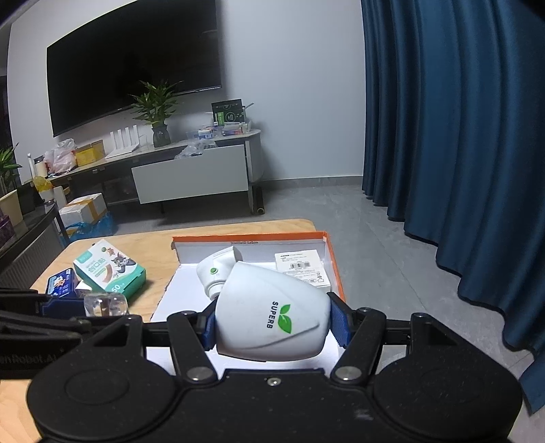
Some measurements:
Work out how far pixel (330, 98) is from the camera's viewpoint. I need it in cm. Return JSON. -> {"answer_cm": 143.5}
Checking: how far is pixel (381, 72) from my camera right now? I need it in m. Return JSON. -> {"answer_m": 1.044}
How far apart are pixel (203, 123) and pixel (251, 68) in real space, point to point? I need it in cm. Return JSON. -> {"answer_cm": 47.2}
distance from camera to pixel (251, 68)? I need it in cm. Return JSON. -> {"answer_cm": 130.8}
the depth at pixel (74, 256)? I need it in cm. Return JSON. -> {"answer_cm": 41.4}
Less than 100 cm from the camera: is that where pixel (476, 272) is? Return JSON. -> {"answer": true}
